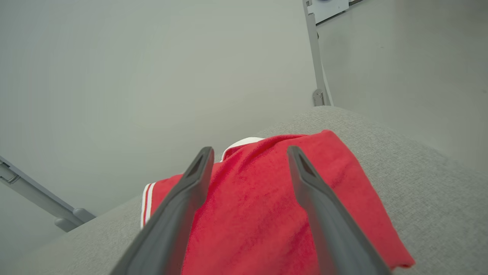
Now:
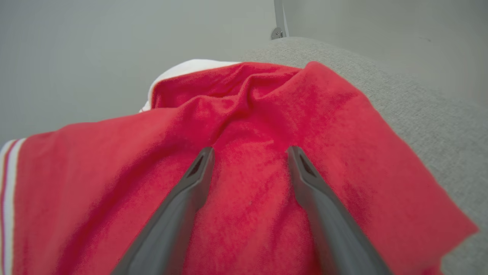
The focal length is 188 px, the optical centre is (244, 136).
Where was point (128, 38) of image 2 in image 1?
[197, 99]
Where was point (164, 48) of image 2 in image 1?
[222, 105]
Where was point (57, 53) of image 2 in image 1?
[151, 111]
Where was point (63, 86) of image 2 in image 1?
[151, 133]
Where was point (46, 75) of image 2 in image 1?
[141, 126]
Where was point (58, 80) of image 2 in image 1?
[148, 129]
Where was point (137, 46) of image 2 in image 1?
[203, 105]
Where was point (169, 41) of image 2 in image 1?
[226, 100]
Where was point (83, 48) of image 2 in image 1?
[168, 107]
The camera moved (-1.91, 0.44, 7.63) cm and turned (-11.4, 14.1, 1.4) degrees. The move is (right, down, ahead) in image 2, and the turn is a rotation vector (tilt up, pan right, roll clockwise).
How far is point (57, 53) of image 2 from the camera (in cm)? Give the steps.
In image 1: (151, 111)
Lens distortion: too large to triangulate
Depth by eye ≈ 34.4 cm
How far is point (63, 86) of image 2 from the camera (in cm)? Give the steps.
In image 1: (151, 133)
Lens distortion: too large to triangulate
Depth by eye ≈ 37.9 cm
